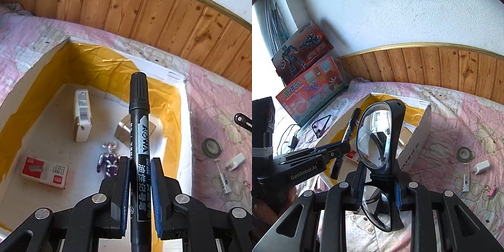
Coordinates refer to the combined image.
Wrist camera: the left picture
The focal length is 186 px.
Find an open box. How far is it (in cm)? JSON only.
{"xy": [186, 126], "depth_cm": 24.6}
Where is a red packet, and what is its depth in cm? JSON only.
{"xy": [44, 171], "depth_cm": 23.8}
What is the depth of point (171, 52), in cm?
60.3
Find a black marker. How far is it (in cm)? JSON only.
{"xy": [139, 132], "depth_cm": 12.6}
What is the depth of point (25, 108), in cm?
23.2
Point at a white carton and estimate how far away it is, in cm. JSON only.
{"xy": [82, 111], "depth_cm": 28.2}
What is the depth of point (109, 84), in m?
0.355
